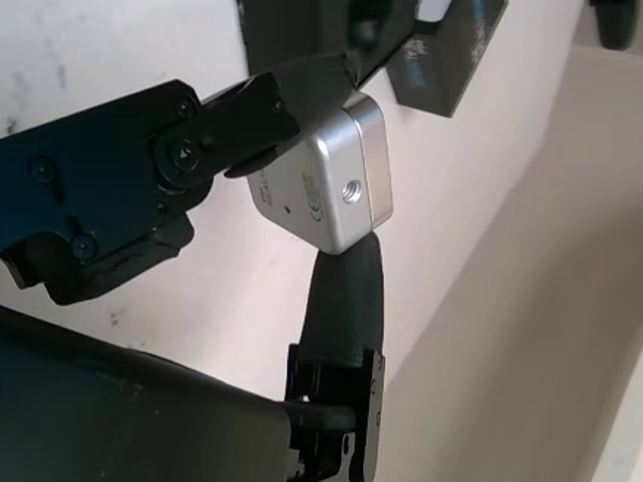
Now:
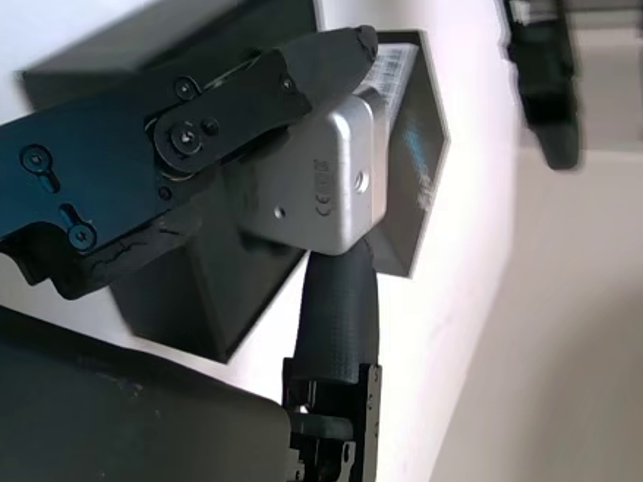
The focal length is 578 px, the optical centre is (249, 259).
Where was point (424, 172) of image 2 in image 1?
[480, 26]
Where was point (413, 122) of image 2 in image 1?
out of view
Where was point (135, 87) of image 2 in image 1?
on the gripper
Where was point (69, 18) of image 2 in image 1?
out of view
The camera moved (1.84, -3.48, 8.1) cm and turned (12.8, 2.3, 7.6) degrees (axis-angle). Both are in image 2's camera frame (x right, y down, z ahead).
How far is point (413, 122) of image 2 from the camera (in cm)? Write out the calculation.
In image 1: out of view, so can't triangulate
Depth ≈ 27.9 cm
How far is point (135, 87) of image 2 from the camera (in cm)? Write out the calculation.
In image 1: it moves with the camera, so can't triangulate
Depth ≈ 8.8 cm
